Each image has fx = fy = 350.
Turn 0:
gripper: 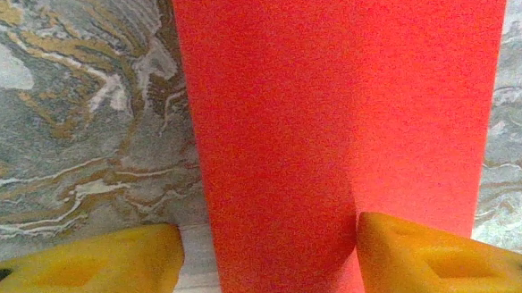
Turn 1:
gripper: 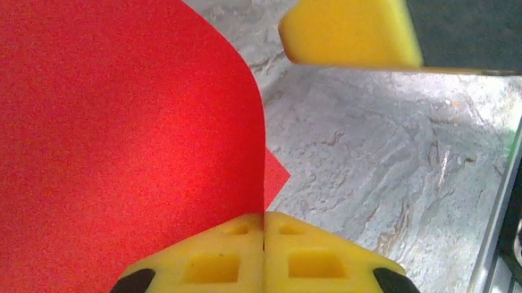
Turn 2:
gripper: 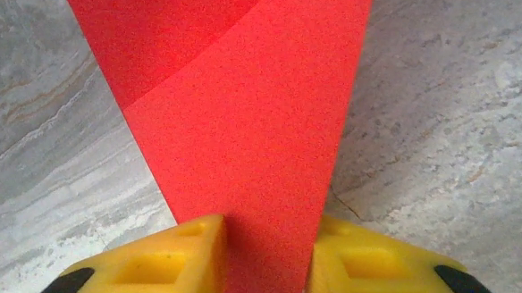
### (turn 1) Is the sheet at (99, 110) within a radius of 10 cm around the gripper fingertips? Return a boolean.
true

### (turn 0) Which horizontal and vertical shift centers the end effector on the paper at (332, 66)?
1.6 cm to the right, 4.4 cm up

